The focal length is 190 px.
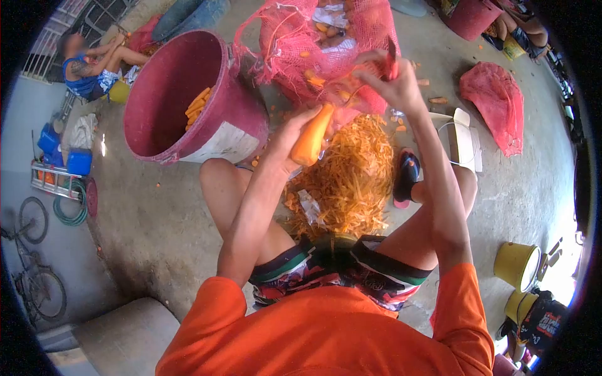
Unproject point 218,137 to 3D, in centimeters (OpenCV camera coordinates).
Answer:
(-21.9, -14.8, 51.7)

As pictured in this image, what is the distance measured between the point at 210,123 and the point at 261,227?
0.291 m

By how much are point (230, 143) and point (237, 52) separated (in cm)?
29.7

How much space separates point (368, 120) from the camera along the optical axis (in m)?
0.804

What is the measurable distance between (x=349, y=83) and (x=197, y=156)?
1.550 feet

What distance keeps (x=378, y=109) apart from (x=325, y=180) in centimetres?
40.6

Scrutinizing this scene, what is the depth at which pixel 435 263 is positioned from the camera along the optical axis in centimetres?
33.4

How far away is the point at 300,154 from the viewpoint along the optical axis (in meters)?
0.305

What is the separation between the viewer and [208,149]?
532 millimetres

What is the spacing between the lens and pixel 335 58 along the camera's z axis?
35.4 centimetres

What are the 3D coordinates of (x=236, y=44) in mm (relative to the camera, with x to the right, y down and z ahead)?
(-159, -398, 408)

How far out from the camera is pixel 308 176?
0.832m

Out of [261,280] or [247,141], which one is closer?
[261,280]

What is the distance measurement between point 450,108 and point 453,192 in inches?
33.11

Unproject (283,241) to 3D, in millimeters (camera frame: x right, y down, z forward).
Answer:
(-23, 126, 445)

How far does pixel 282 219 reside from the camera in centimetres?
89.6

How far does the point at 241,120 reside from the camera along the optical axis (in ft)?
1.889

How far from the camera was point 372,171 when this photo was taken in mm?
691

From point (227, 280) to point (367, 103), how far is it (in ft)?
1.602
